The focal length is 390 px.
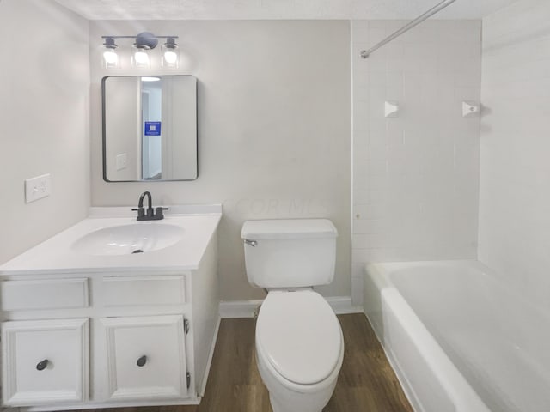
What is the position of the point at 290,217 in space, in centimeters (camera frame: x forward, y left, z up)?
(257, -10, -8)

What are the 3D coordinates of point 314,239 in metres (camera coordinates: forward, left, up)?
(2.28, -0.23, -0.19)

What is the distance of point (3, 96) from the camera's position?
1641 mm

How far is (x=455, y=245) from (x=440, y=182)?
444 mm

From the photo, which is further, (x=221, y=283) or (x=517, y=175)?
(x=221, y=283)

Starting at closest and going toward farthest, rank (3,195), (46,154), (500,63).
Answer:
(3,195), (46,154), (500,63)

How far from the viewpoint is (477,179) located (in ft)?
8.47

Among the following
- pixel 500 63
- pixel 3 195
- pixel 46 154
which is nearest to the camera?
pixel 3 195

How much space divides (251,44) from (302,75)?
1.23 ft

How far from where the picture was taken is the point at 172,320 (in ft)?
5.53

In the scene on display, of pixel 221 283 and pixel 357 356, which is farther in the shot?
pixel 221 283

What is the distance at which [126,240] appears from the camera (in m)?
2.25

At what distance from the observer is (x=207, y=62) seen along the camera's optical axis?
2438mm

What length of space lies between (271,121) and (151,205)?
91 centimetres

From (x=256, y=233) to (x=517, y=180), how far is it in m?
1.51

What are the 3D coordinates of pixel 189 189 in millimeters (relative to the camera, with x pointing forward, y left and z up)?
(2527, 550, 108)

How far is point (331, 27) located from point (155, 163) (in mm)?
1384

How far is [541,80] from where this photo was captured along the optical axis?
1981mm

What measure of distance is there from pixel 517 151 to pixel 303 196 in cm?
125

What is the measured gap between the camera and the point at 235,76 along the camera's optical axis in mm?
2457

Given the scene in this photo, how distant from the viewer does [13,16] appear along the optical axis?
5.57 ft

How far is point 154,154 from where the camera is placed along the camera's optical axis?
96.5 inches

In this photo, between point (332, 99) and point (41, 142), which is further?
point (332, 99)
